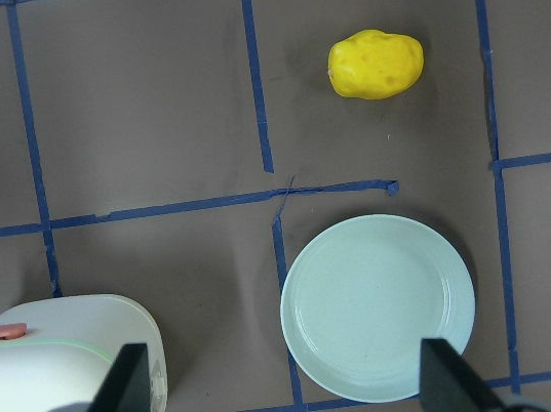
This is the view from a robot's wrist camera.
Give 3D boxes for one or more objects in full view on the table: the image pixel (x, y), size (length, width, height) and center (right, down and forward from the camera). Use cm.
yellow bell pepper: [371, 64], [8.7, 6.2, 4.4], [9.5, -13.7, 46.6] cm

